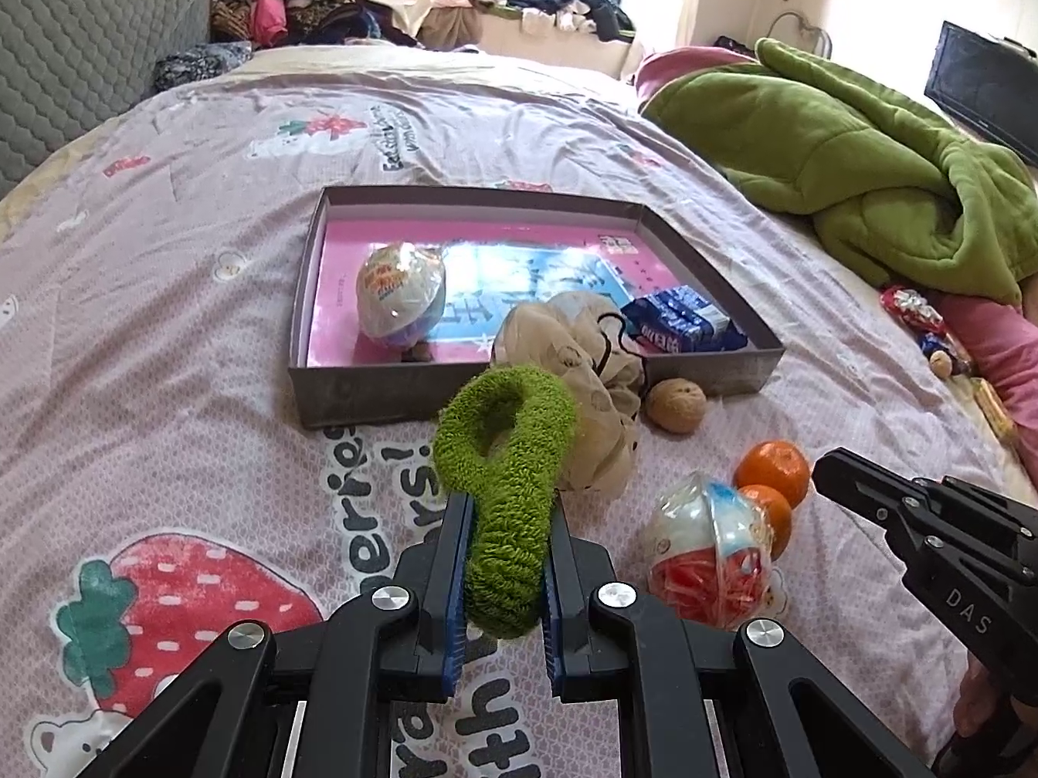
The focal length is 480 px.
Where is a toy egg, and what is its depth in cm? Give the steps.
Location: (401, 300)
Edge pixels: (356, 297), (446, 297)
Size in pixels = 446 - 356 = 90 px
True size ≈ 4.6 cm
Distance from the camera = focal length × true size / size in pixels = 480 × 4.6 / 90 = 24.5 cm
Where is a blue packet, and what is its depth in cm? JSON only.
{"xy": [683, 319], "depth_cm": 28.8}
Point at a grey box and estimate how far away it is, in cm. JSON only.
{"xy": [331, 393], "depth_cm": 20.7}
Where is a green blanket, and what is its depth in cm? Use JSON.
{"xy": [863, 160], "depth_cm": 51.7}
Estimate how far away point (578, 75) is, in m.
1.364
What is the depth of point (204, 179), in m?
0.380
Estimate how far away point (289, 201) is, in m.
0.358
